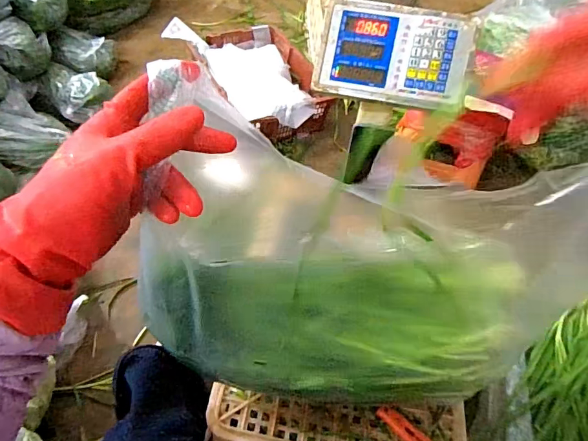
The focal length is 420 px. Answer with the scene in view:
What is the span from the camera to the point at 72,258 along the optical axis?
0.737 feet

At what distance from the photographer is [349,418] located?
0.66 m

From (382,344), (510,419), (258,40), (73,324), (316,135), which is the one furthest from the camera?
(258,40)

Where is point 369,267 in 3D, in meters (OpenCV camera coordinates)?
(0.100, 0.064, 0.585)

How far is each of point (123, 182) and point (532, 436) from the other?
2.219ft

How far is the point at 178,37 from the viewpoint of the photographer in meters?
1.30

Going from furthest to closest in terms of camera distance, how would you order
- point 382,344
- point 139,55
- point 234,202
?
point 139,55
point 234,202
point 382,344

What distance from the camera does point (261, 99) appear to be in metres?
1.17

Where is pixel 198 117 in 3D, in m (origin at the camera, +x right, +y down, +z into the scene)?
(-0.059, -0.062, 0.249)

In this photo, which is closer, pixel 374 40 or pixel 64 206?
pixel 64 206

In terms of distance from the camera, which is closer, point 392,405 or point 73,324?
point 392,405

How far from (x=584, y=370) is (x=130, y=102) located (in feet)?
2.41

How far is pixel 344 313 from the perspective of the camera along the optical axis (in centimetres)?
57.9

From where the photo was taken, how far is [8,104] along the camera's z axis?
1.06m

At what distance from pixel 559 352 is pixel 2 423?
2.462 feet

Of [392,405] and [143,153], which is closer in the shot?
[143,153]

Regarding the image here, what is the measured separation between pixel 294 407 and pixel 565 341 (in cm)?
44.0

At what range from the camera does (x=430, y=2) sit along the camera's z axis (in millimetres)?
1980

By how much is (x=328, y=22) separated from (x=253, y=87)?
0.56m

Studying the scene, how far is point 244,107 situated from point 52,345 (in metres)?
0.98

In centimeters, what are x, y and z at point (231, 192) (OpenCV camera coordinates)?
(-17.1, -7.4, 110.7)

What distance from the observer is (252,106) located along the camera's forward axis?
1150mm

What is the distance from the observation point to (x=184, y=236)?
104.6 cm
